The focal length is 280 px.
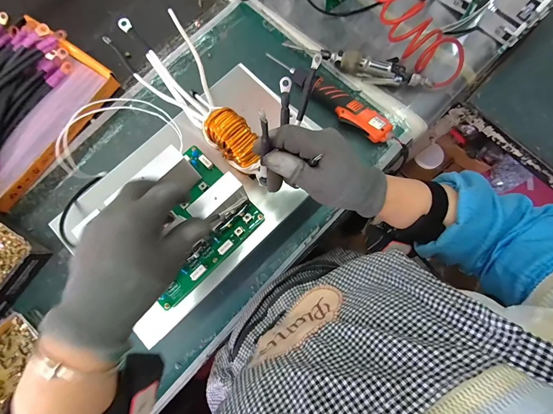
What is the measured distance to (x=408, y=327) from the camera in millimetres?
213

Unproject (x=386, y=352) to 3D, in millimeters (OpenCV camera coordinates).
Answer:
(80, 106, 202)

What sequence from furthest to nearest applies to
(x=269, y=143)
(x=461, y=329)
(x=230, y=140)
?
(x=230, y=140) > (x=269, y=143) > (x=461, y=329)

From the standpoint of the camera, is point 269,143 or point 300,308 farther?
point 300,308

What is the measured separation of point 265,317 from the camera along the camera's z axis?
0.384 m

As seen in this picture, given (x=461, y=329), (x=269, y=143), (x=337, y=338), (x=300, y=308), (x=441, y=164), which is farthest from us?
(x=441, y=164)

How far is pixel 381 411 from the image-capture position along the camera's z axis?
0.172 m

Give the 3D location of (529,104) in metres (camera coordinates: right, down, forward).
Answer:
(0.536, -0.217, 0.589)

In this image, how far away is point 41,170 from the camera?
55.1 cm

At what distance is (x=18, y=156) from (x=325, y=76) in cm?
65.4

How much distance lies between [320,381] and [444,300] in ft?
0.371

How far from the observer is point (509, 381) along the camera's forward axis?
16.3 centimetres

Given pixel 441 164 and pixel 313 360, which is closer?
pixel 313 360

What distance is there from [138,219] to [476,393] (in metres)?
0.255

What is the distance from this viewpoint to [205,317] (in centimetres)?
50.4

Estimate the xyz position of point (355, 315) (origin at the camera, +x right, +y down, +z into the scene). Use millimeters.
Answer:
(69, 94, 242)

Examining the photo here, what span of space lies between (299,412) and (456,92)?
0.665 metres

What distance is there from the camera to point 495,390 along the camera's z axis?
0.161 m

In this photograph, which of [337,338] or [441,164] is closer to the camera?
[337,338]

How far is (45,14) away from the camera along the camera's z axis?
0.612m

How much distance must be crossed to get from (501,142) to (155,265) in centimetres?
71.1

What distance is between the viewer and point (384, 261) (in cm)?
27.1

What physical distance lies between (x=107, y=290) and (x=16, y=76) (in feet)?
2.142
